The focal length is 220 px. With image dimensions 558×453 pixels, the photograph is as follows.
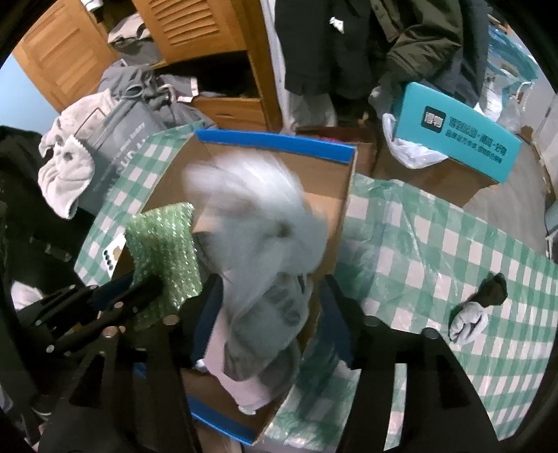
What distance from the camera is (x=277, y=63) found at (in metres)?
0.478

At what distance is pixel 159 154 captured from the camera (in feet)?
1.438

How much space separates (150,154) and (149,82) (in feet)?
1.509

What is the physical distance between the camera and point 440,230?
246mm

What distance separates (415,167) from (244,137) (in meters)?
0.384

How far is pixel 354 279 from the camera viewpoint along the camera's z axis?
0.814ft

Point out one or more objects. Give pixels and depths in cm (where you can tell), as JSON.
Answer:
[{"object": "teal box", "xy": [464, 129]}, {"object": "table", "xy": [436, 244], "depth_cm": 24.4}]

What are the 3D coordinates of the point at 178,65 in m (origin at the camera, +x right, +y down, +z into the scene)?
(-0.421, -0.735, 0.716)

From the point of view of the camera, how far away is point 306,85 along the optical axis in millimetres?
426

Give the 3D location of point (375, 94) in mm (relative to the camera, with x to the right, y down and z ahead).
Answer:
(281, -349, 445)

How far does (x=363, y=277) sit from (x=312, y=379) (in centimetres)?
14.2

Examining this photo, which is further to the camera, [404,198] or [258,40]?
[258,40]

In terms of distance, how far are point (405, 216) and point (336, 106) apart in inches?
23.88

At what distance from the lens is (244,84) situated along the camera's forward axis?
83.7 cm

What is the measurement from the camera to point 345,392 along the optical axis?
19.1cm

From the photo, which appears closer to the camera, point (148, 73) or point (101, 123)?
point (101, 123)

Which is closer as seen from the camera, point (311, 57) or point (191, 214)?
point (191, 214)

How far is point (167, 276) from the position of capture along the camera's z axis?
157 mm
